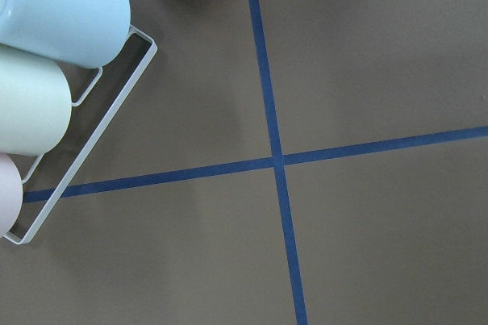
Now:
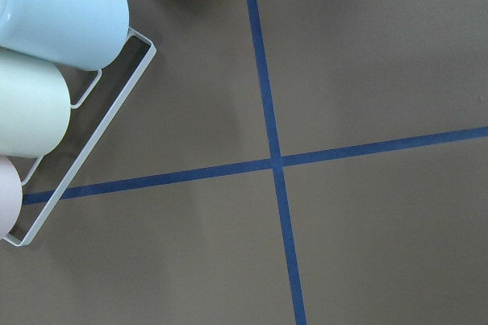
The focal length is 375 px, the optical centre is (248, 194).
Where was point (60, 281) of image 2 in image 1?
[60, 280]
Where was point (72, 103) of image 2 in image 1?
[73, 101]
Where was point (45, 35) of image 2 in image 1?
[46, 33]
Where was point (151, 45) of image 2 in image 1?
[152, 43]
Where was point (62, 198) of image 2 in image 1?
[62, 197]
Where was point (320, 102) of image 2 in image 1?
[321, 100]
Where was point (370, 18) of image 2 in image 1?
[372, 16]
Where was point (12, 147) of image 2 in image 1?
[13, 144]
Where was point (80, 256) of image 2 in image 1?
[80, 254]
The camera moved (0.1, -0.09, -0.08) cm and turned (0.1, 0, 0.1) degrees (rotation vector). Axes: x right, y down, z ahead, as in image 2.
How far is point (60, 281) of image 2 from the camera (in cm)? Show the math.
Same point in image 1: (60, 280)
Lens distortion: small
Corrected for the turn = (60, 280) rotated by (-0.1, 0, -0.1) degrees = (60, 281)
Disparity in x = 60 - 60 = 0 px, too small to triangulate
Depth by eye ≈ 35.1 cm
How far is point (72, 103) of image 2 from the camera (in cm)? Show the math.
Same point in image 1: (73, 101)
Lens distortion: small
Corrected for the turn = (73, 101) rotated by (-0.1, 0, -0.1) degrees = (73, 102)
Disparity in x = 73 - 72 = 1 px, too small to triangulate
Depth by eye ≈ 35.3 cm
